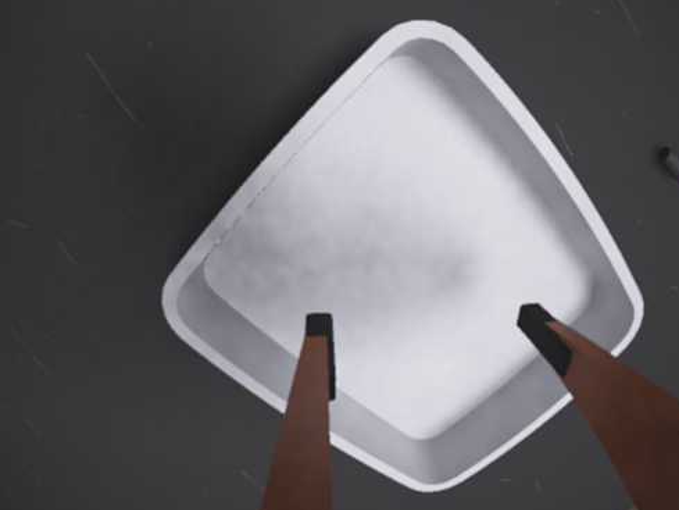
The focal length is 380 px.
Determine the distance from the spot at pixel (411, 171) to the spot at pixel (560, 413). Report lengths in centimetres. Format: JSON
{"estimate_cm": 18.1}
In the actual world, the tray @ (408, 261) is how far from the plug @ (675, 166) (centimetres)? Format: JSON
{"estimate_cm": 15.0}
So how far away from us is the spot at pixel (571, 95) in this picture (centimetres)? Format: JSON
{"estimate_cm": 13.6}
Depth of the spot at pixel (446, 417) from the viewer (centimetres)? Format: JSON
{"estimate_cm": 18.8}
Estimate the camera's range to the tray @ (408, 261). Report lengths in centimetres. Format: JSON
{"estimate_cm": 15.7}
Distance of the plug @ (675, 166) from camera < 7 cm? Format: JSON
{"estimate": false}
